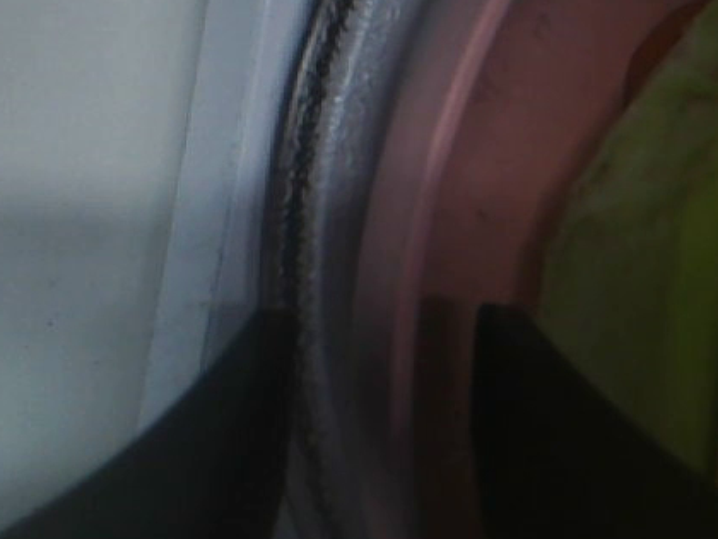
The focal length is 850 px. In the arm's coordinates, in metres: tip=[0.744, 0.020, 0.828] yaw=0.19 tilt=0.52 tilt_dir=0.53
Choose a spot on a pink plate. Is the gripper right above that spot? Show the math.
Pink plate: pixel (523, 113)
Where the gripper would land: (387, 371)
Gap right in the picture: about 0.040 m
Gap up in the picture: about 0.031 m
Picture right, in the arm's axes = (cos(yaw), sin(yaw)) = (cos(0.19), sin(0.19)) = (0.982, 0.189)
Picture up, in the arm's axes = (-sin(yaw), cos(yaw)) = (-0.189, 0.982)
Move = gap right * picture right + gap up * picture up = 0.040 * (0.982, 0.189) + 0.031 * (-0.189, 0.982) = (0.033, 0.038) m
New position = tip + move = (0.744, 0.020) + (0.033, 0.038) = (0.777, 0.058) m
Distance to move = sqrt(0.033^2 + 0.038^2) = 0.050 m
Lined up (within 0.02 m)? 0.050 >= 0.02, so no
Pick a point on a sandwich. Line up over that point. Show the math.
Sandwich: pixel (694, 283)
Where the gripper would land: (387, 371)
Gap right in the picture: about 0.064 m
Gap up in the picture: about 0.002 m
Picture right, in the arm's axes = (cos(yaw), sin(yaw)) = (cos(0.19), sin(0.19)) = (0.982, 0.189)
Picture up, in the arm's axes = (-sin(yaw), cos(yaw)) = (-0.189, 0.982)
Move = gap right * picture right + gap up * picture up = 0.064 * (0.982, 0.189) + 0.002 * (-0.189, 0.982) = (0.062, 0.014) m
New position = tip + move = (0.744, 0.020) + (0.062, 0.014) = (0.806, 0.034) m
Distance to move = sqrt(0.062^2 + 0.014^2) = 0.064 m
Lined up to begin with (within 0.02 m)? 0.064 >= 0.02, so no
